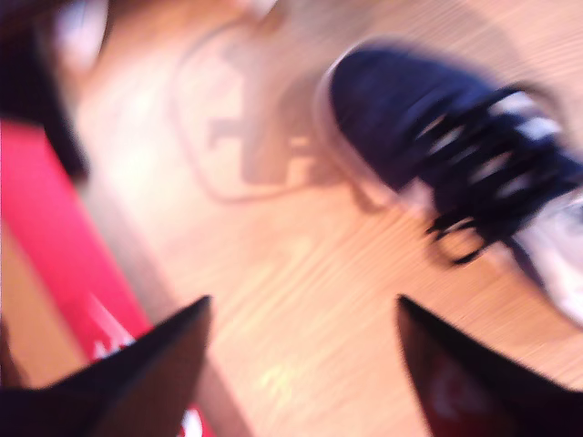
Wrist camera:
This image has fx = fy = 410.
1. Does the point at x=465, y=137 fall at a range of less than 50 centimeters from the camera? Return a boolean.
True
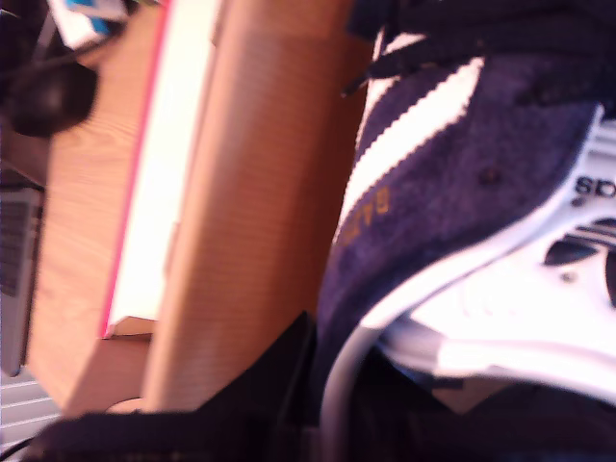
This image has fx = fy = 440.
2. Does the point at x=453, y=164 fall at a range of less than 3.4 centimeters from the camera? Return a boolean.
False
